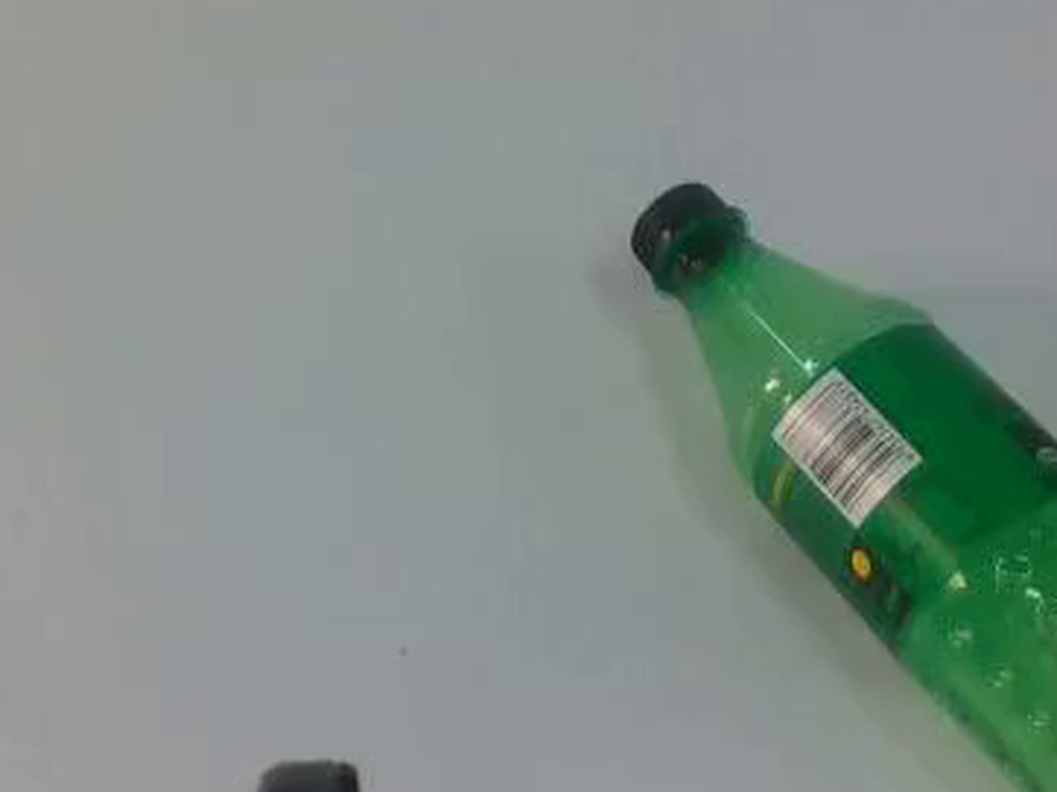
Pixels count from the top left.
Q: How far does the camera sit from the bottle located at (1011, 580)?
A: 38.2 centimetres
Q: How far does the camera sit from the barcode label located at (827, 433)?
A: 41.8 centimetres
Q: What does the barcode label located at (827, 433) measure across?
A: 2.1 centimetres
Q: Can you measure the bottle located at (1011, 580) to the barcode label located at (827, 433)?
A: 5.6 centimetres
